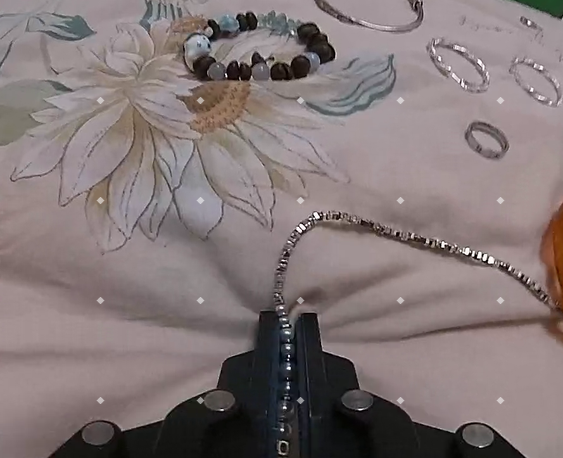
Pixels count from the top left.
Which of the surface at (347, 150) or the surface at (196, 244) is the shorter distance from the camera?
The surface at (196, 244).
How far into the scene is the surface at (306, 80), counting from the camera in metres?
About 0.154 m.
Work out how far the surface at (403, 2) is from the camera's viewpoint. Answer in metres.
About 0.210 m.
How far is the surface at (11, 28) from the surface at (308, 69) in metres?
About 0.187 m.
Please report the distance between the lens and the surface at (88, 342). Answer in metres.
About 0.097 m.
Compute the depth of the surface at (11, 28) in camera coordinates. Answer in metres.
About 0.173 m.
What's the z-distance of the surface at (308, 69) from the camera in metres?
About 0.157 m.
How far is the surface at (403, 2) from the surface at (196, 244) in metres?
About 0.204 m.
